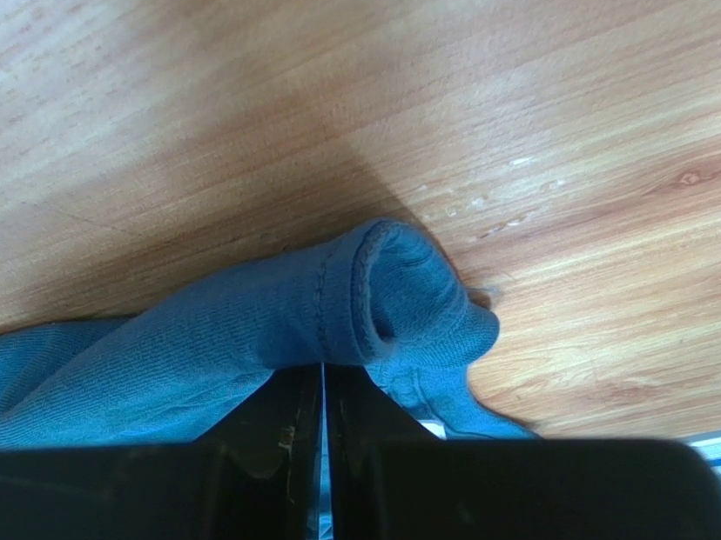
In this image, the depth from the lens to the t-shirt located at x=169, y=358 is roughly 11.5 cm.
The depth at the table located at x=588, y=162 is 10.6 cm.
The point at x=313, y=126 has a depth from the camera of 8.9 cm.
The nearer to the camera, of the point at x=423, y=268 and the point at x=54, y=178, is the point at x=54, y=178.
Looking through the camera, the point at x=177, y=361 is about 11.5 cm away.
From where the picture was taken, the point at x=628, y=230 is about 12.8 cm away.
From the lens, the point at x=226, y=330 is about 11.0 cm away.
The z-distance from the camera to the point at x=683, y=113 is 9.9 cm.
